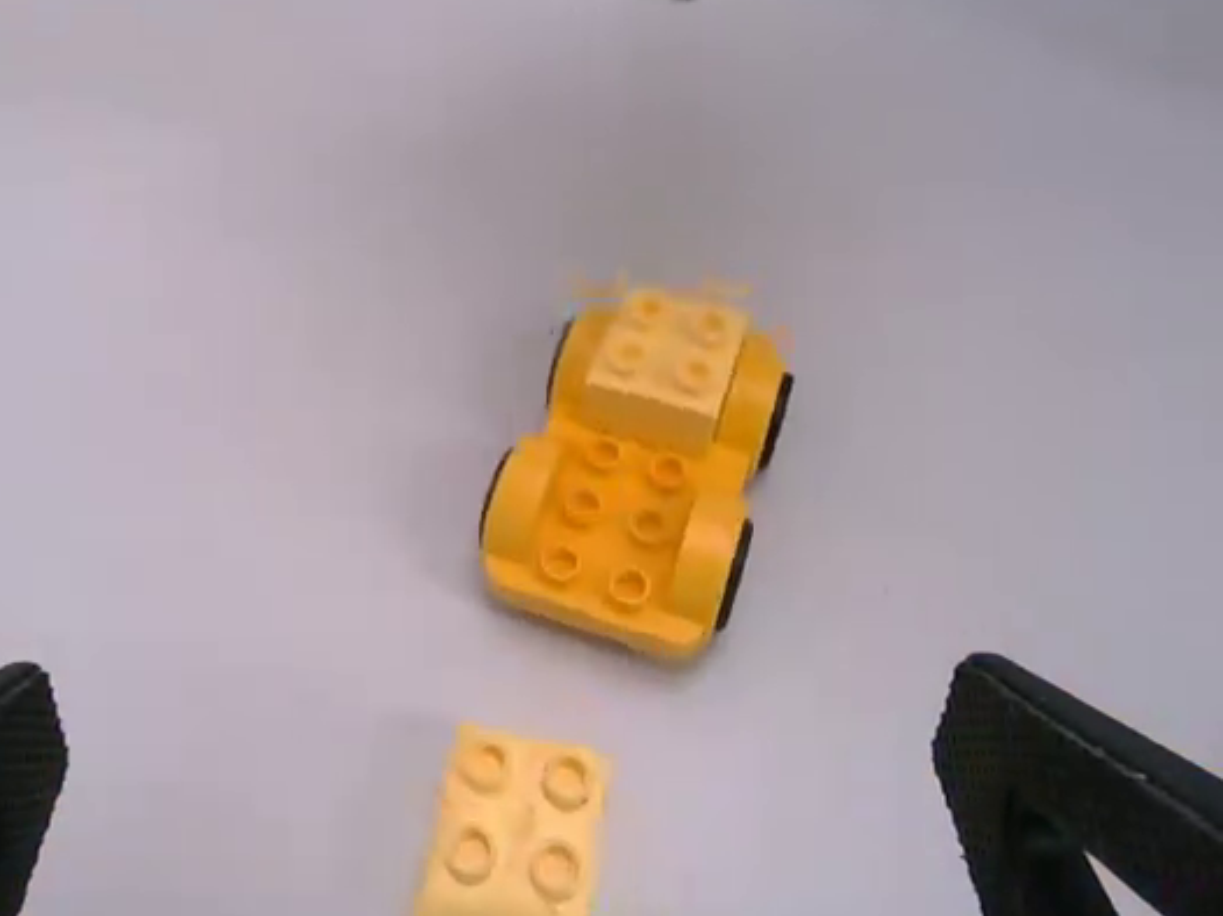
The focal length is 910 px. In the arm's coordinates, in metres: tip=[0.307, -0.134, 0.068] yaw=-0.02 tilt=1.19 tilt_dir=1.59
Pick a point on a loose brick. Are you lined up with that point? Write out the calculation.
Loose brick: pixel (512, 840)
Going straight down, the gripper lands at: (550, 899)
Gap right in the picture: about -0.006 m
Gap up in the picture: about 0.010 m
Picture right, in the arm's axes = (cos(yaw), sin(yaw)) = (cos(-0.02), sin(-0.02)) = (1.000, -0.020)
Picture up, in the arm's axes = (-sin(yaw), cos(yaw)) = (0.020, 1.000)
Move = gap right * picture right + gap up * picture up = -0.006 * (1.000, -0.020) + 0.010 * (0.020, 1.000) = (-0.006, 0.010) m
Target = tip + move = (0.307, -0.134) + (-0.006, 0.010) = (0.301, -0.124) m
Distance to move = sqrt((-0.006)^2 + 0.010^2) = 0.012 m
Lined up (within 0.02 m)? 0.012 < 0.02, so yes
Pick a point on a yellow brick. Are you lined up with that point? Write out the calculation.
Yellow brick: pixel (668, 368)
Going straight down, the gripper lands at: (550, 899)
Gap right in the picture: about 0.033 m
Gap up in the picture: about 0.107 m
Picture right, in the arm's axes = (cos(yaw), sin(yaw)) = (cos(-0.02), sin(-0.02)) = (1.000, -0.020)
Picture up, in the arm's axes = (-sin(yaw), cos(yaw)) = (0.020, 1.000)
Move = gap right * picture right + gap up * picture up = 0.033 * (1.000, -0.020) + 0.107 * (0.020, 1.000) = (0.035, 0.106) m
Target = tip + move = (0.307, -0.134) + (0.035, 0.106) = (0.342, -0.028) m
Distance to move = sqrt(0.035^2 + 0.106^2) = 0.112 m
Lined up (within 0.02 m)? 0.112 >= 0.02, so no
